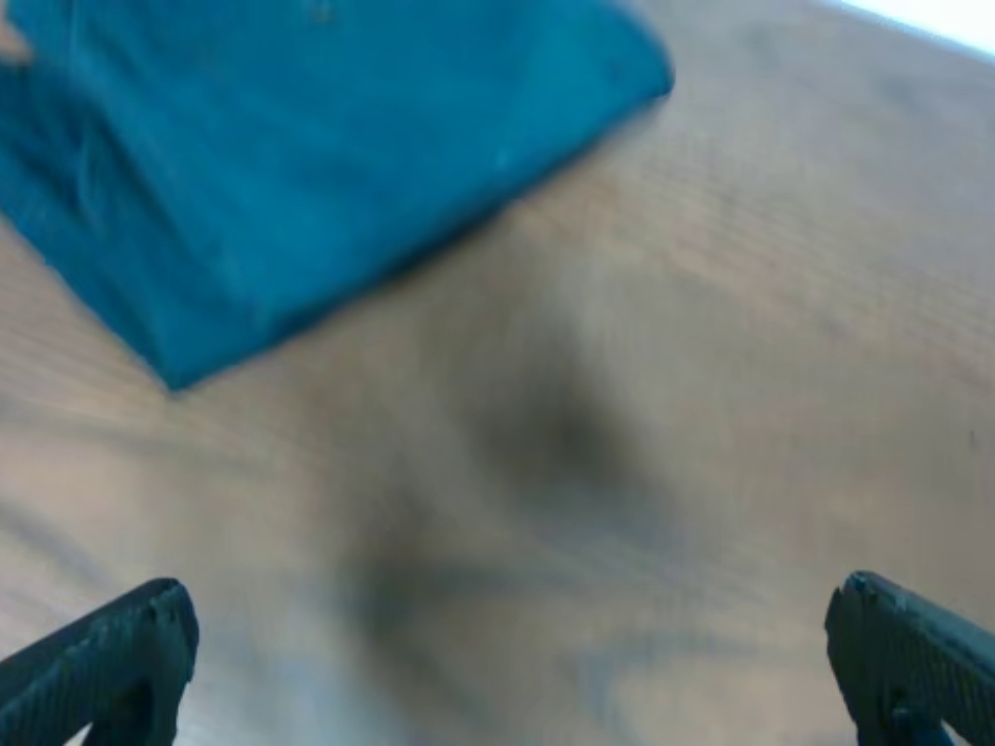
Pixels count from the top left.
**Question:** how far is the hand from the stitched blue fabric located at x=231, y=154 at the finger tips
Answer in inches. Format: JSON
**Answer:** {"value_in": 9.8}

